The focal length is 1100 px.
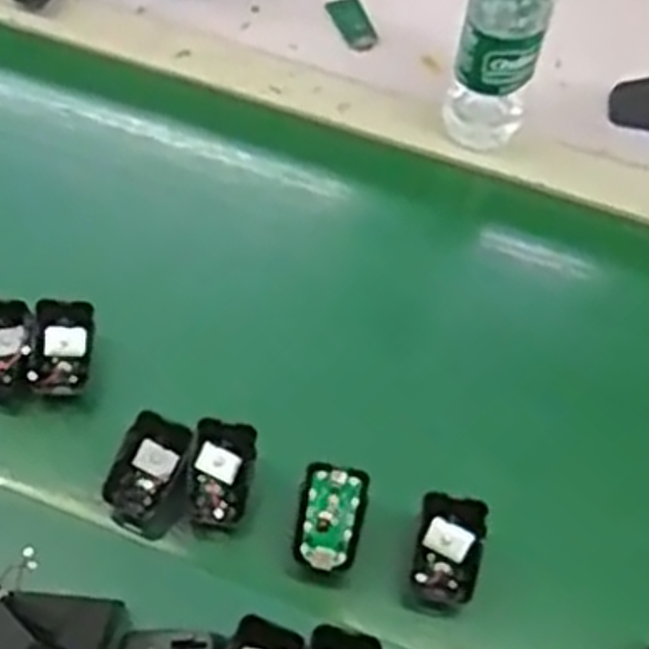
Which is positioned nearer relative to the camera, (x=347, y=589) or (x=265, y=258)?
(x=347, y=589)

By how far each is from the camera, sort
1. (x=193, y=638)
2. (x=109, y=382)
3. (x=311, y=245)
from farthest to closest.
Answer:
1. (x=311, y=245)
2. (x=109, y=382)
3. (x=193, y=638)

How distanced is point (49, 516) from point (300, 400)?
22.7 centimetres

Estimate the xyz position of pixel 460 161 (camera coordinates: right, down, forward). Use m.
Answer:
(0.110, -0.131, 0.925)

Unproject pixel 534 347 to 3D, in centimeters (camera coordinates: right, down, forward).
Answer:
(16.2, 1.9, 87.3)

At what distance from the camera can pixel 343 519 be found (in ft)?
2.35

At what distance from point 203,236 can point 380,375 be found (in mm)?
179

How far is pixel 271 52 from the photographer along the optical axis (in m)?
0.99

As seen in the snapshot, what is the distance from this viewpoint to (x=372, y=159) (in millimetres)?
937

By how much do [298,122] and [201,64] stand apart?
105 millimetres

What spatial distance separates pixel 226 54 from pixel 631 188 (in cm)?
36.1

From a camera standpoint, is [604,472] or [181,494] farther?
[604,472]

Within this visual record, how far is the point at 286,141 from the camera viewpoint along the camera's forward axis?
3.093 feet

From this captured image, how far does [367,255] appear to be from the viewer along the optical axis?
2.946ft

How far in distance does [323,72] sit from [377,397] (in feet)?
0.99

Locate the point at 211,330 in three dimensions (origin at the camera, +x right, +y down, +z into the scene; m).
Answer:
(-0.089, 0.005, 0.862)

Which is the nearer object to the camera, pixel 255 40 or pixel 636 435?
pixel 636 435

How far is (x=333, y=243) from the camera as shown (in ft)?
2.96

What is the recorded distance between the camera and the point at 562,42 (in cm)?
101.8

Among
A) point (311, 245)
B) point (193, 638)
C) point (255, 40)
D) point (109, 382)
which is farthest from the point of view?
point (255, 40)

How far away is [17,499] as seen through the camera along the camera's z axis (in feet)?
2.39

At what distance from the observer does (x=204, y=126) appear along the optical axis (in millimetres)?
941

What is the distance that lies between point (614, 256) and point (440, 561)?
0.999ft
